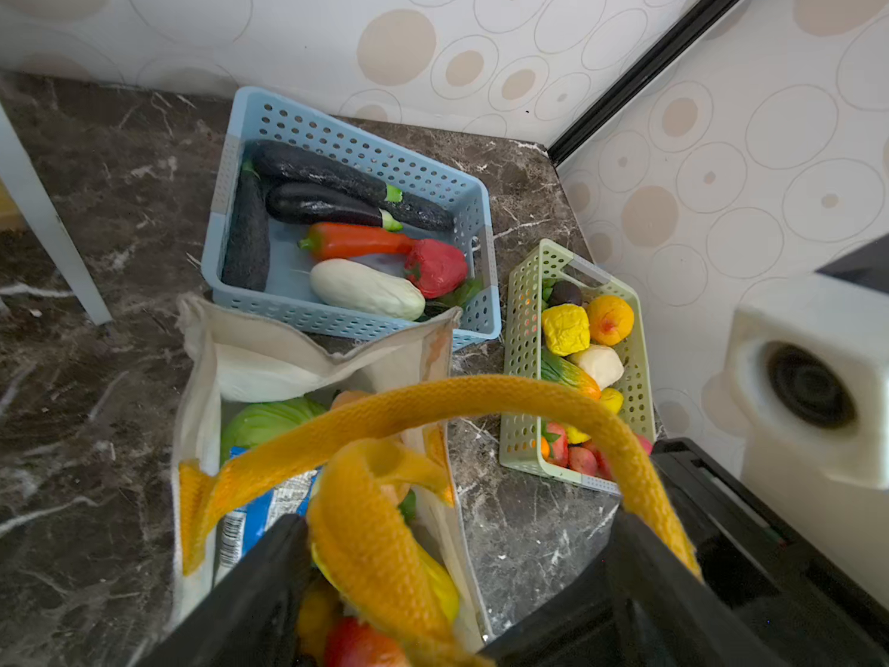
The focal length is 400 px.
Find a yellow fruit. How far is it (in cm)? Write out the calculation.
Pixel: (612, 314)
Opposite edges: (611, 295), (611, 345)
Size in the image = 345 - 295 = 50 px
True size ~ 6.8 cm
Distance = focal length * true size / size in the image = 400 * 6.8 / 50 = 54.4 cm
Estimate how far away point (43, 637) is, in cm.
26.2
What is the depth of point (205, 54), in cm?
43.1
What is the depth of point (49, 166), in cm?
35.2
